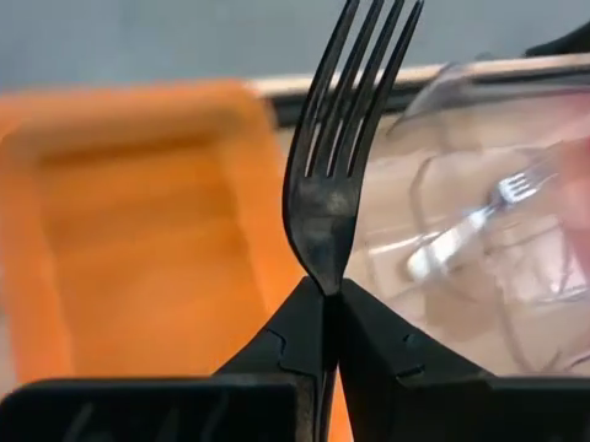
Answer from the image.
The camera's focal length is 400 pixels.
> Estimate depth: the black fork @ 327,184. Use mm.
about 98mm
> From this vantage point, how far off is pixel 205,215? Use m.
about 0.242m
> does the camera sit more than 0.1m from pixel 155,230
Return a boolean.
true
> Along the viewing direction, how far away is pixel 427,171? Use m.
about 0.318m
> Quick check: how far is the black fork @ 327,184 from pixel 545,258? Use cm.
about 32.1cm
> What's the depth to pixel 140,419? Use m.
about 0.035m
